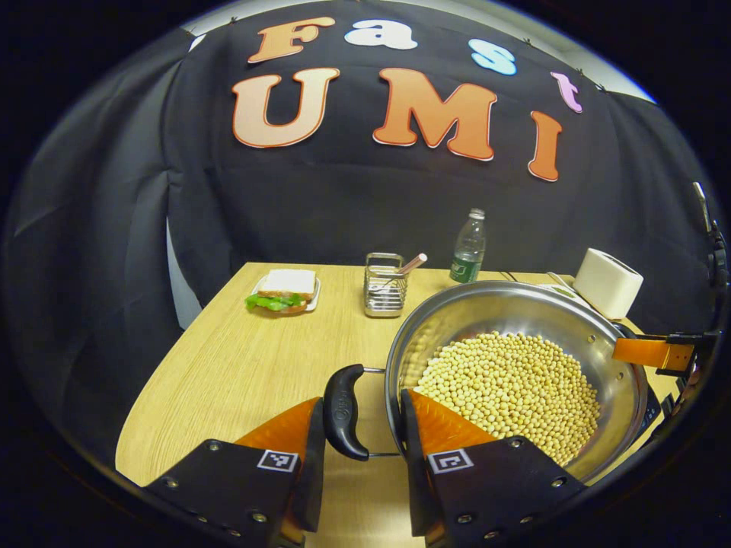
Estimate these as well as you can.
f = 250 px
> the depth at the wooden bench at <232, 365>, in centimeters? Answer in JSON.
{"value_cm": 29.5}
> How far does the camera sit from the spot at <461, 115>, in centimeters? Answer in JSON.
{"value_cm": 52.1}
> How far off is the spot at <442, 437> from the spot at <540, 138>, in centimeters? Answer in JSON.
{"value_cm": 93.8}
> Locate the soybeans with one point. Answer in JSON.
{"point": [506, 380]}
